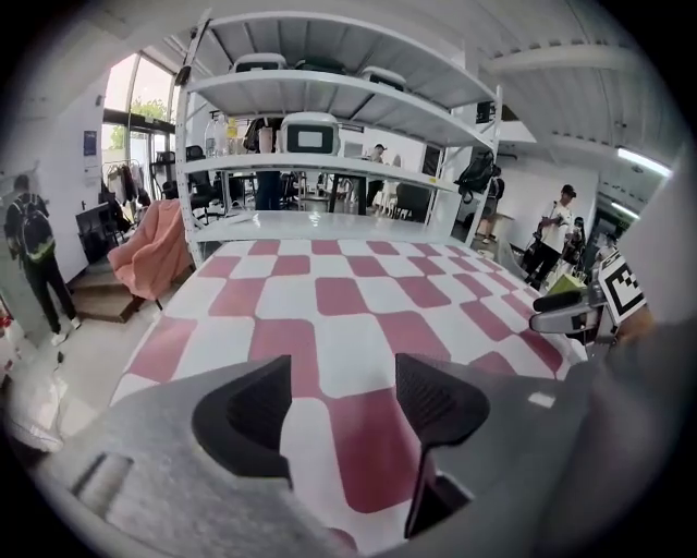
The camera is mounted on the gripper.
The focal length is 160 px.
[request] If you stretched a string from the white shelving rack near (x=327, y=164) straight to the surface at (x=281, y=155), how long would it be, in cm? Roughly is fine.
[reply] around 22cm
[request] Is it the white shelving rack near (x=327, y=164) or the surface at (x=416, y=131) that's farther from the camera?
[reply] the surface at (x=416, y=131)
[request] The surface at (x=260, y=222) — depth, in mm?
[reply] around 952mm
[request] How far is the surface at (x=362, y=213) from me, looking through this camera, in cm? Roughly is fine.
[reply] around 203cm
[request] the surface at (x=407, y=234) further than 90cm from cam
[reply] yes
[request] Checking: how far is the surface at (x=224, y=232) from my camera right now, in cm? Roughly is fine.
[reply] around 77cm
